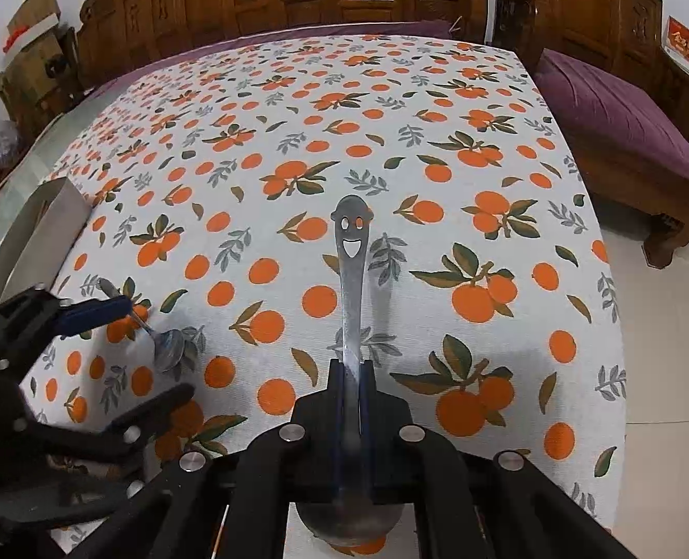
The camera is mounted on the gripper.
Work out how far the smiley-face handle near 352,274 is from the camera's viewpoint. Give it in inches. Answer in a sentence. Along the camera's viewing axis, the smiley-face handle near 352,274 is 5.6 inches out.
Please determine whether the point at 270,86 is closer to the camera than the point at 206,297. no
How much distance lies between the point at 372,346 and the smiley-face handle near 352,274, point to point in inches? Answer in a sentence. The real-world distance between the point at 372,346 and the smiley-face handle near 352,274 is approximately 2.0 inches.
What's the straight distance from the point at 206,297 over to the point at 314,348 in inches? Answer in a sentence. A straight line from the point at 206,297 to the point at 314,348 would be 3.3 inches long.
